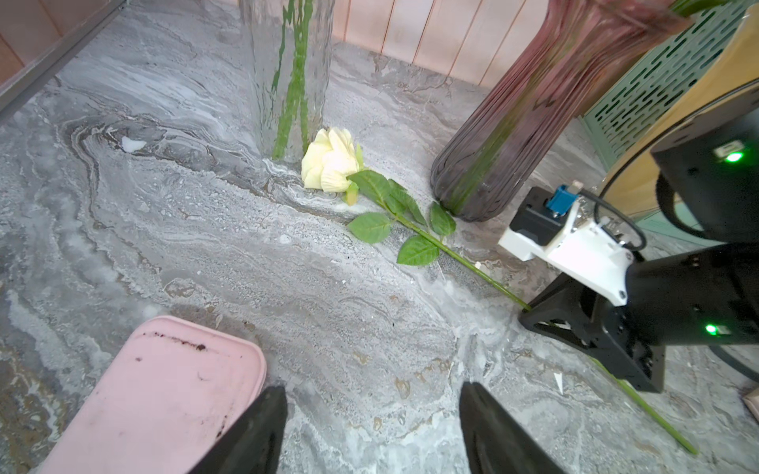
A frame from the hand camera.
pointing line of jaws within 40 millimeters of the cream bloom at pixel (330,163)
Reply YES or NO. NO
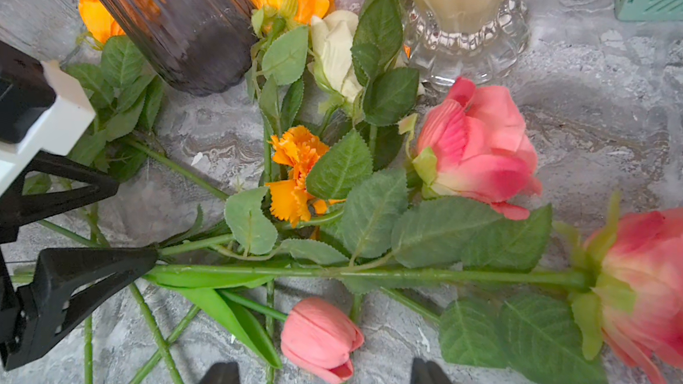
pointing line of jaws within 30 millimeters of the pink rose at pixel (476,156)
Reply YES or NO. NO
